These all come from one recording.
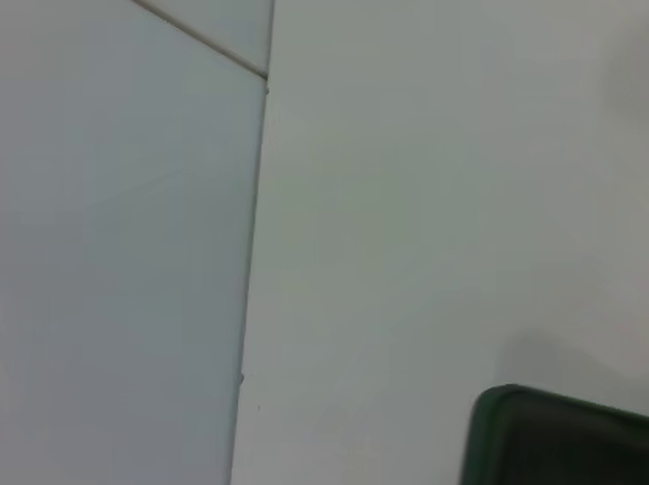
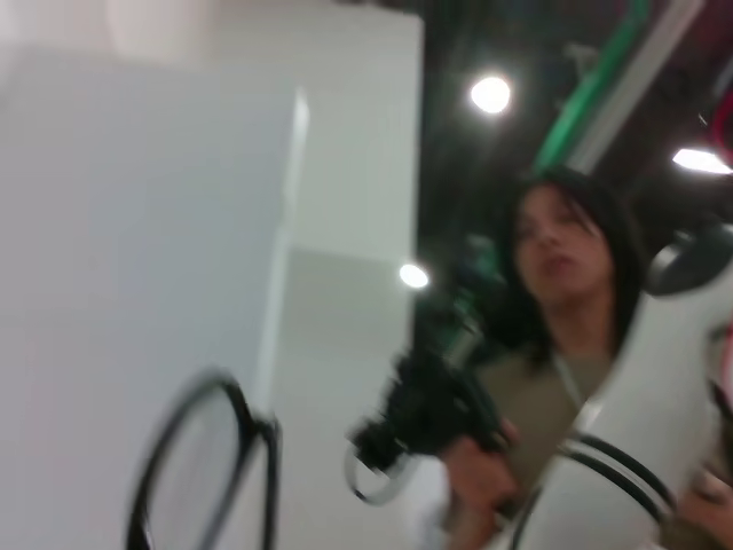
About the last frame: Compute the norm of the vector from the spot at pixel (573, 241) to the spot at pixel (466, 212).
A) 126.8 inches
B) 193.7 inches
A)
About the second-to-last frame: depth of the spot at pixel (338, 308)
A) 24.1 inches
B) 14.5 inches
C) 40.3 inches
B)
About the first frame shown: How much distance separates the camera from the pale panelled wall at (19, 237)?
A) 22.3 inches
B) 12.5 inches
B)
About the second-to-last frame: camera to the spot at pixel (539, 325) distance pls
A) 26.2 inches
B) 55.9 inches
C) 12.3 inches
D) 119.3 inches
C)
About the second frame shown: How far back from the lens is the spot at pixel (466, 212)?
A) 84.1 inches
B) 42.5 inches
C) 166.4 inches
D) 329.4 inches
C)
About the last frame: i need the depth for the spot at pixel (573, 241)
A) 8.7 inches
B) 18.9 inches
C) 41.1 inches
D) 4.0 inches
C)
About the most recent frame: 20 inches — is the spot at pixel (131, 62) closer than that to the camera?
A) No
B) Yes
A)
